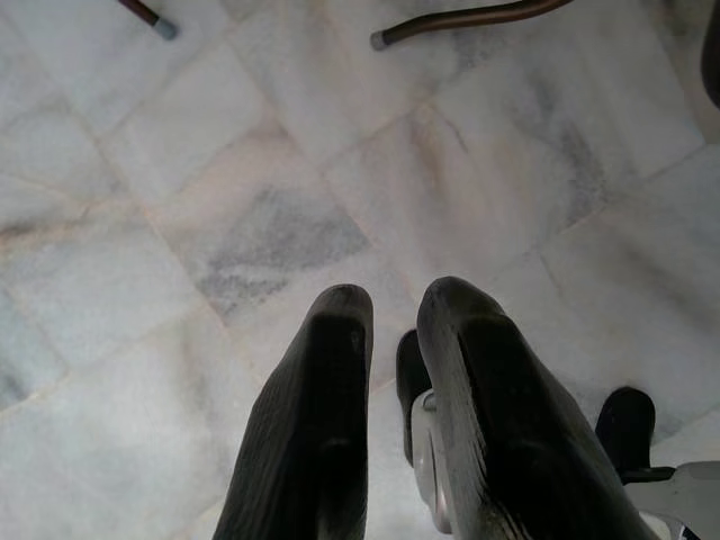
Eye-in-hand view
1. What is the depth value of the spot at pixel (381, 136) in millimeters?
Roughly 709 mm.
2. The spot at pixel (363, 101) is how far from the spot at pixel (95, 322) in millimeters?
Just about 539 mm.
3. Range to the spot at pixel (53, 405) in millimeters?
Roughly 695 mm from the viewpoint.
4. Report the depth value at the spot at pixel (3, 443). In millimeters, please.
The camera is 692 mm from the spot at pixel (3, 443).
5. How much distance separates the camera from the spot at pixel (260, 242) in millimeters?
Roughly 702 mm.
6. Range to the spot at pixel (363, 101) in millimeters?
716 mm or so.
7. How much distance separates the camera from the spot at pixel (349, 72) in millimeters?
About 721 mm.
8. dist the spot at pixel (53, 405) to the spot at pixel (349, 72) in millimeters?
688 mm
